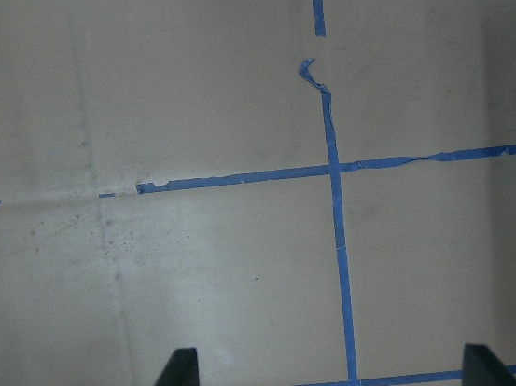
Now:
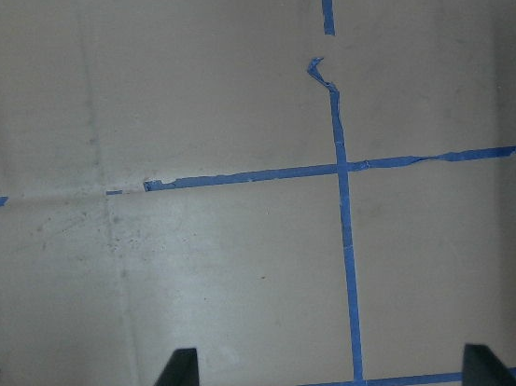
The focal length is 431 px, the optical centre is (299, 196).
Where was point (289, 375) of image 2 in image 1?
[284, 375]
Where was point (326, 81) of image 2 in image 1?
[317, 82]
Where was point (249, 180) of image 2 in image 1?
[242, 182]
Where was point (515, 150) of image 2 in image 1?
[506, 150]
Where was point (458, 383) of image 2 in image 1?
[454, 382]
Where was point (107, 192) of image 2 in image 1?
[100, 195]
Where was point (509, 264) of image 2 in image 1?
[501, 263]
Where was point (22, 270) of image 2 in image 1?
[16, 274]
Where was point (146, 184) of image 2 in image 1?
[138, 186]
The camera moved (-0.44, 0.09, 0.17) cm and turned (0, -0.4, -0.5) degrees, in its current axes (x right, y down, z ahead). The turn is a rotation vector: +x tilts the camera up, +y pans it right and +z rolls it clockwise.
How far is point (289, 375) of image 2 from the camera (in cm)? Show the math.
Match in image 1: (284, 375)
Lens distortion: small
Without the rotation = (284, 375) rotated by (0, 0.4, 0.5) degrees = (285, 375)
Parallax in x = 285 - 289 = -4 px, too small to triangulate
Estimated depth ≈ 48.1 cm
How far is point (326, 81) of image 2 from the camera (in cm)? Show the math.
Match in image 1: (317, 82)
Lens distortion: small
Without the rotation = (317, 82) rotated by (0, 0.4, 0.5) degrees = (321, 82)
Parallax in x = 321 - 326 = -5 px, too small to triangulate
Estimated depth ≈ 44.3 cm
